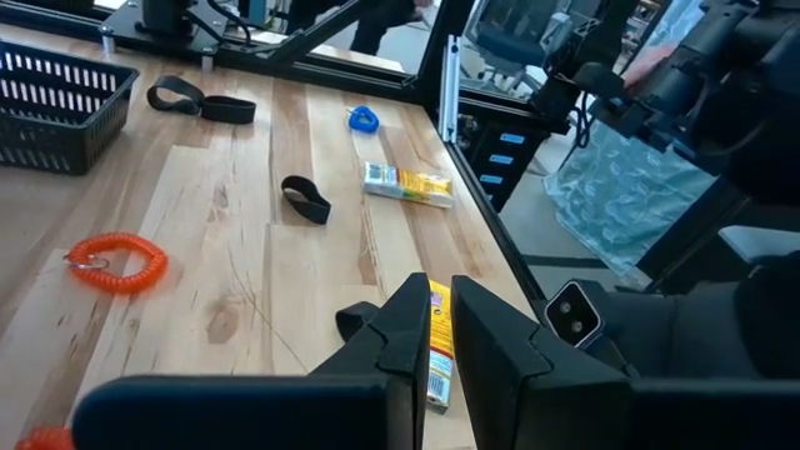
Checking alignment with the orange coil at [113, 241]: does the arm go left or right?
Left
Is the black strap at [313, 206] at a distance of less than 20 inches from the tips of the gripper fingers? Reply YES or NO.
YES
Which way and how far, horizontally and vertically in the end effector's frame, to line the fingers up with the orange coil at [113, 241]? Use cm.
Left 21.0 centimeters, then down 4.8 centimeters
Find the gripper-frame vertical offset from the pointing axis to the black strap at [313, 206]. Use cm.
Down 4.8 centimeters
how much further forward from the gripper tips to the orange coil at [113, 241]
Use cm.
Approx. 15.9 centimeters
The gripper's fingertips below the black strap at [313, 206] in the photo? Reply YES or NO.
YES
